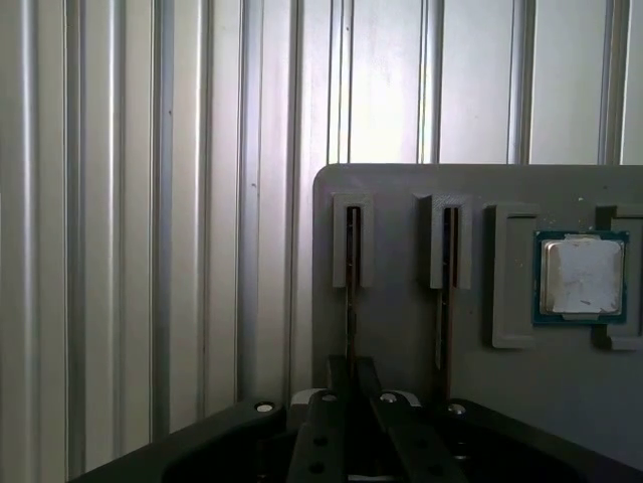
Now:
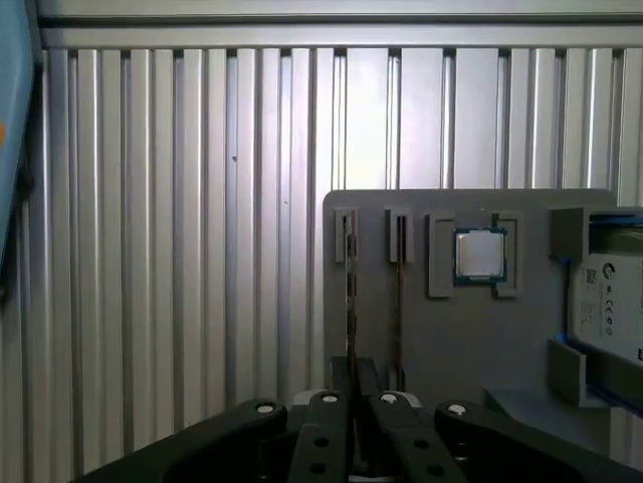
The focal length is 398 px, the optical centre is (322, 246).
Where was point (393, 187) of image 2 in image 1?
[428, 159]
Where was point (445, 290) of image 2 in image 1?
[520, 336]
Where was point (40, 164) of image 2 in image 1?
out of view
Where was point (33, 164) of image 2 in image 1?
out of view
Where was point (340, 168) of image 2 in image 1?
[341, 129]
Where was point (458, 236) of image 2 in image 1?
[545, 245]
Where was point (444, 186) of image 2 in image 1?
[514, 161]
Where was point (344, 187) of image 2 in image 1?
[347, 160]
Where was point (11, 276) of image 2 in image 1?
out of view
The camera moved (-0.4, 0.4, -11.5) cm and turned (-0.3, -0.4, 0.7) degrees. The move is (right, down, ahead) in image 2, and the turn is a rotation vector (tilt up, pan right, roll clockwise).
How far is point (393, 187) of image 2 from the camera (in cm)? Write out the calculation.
Match in image 1: (428, 159)
Lens distortion: small
Without the rotation = (428, 159) rotated by (0.3, 0.4, -0.7) degrees = (430, 155)
Shift in x = 430 - 393 = 37 px
Pixels from centre = 430 - 322 = 108 px
Depth = (focal length * move right - pixels from centre * move ahead) / shift = (398 * (-0.4) - 108 * (-11.5)) / 37 = (-159.2 - (-1242)) / 37 = 1082.8 / 37 = 29.3 cm
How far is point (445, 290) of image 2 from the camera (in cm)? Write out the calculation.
Match in image 1: (520, 336)
Lens distortion: small
Without the rotation = (520, 336) rotated by (0.3, 0.4, -0.7) degrees = (524, 332)
Shift in x = 524 - 445 = 79 px
Pixels from centre = 524 - 322 = 202 px
Depth = (focal length * move right - pixels from centre * move ahead) / shift = (398 * (-0.4) - 202 * (-11.5)) / 79 = (-159.2 - (-2323)) / 79 = 2163.8 / 79 = 27.4 cm
